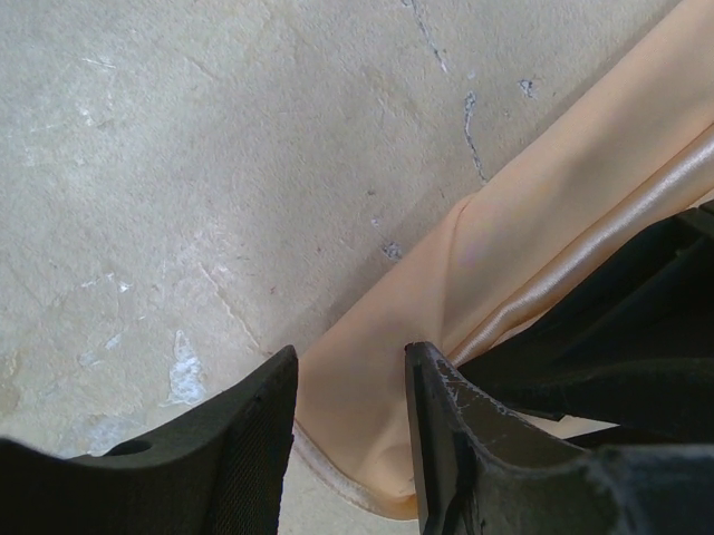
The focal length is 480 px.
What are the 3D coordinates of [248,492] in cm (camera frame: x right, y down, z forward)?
(-2.0, 4.1, 8.7)

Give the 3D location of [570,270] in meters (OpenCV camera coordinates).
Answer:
(0.072, 0.001, 0.156)

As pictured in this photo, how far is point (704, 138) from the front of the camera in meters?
0.145

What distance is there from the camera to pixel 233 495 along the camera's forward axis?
3.13 inches

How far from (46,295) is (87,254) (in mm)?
20

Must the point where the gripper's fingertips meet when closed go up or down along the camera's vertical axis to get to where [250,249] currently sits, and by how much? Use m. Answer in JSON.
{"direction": "up", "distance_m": 0.033}

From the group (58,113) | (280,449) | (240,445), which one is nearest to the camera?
(240,445)

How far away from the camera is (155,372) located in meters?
0.173

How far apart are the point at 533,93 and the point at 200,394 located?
0.157 m

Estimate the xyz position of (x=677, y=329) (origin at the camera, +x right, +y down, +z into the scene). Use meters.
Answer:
(0.075, 0.014, 0.107)

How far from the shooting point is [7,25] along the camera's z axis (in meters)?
0.138

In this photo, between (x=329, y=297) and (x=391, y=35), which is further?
(x=329, y=297)

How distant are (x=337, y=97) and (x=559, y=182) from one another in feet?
0.245

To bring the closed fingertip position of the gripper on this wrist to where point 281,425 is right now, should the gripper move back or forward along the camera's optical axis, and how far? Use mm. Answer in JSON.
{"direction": "back", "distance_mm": 34}

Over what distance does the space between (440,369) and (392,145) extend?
0.076m

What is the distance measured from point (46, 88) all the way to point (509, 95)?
0.141 meters

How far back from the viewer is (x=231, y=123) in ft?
0.495

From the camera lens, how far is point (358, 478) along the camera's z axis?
16.8cm

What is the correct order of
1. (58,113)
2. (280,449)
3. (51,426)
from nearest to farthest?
(280,449), (58,113), (51,426)

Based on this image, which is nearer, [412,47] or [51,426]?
[412,47]

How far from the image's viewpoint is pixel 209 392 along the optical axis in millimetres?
178

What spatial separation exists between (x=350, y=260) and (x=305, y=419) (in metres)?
0.056

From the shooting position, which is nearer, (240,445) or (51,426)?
(240,445)

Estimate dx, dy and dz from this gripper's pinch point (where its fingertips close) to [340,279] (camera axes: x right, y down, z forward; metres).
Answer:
(-0.006, -0.022, 0.021)

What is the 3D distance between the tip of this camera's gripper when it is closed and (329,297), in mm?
29

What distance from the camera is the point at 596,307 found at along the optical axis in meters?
0.133

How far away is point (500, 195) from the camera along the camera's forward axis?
14.9 cm
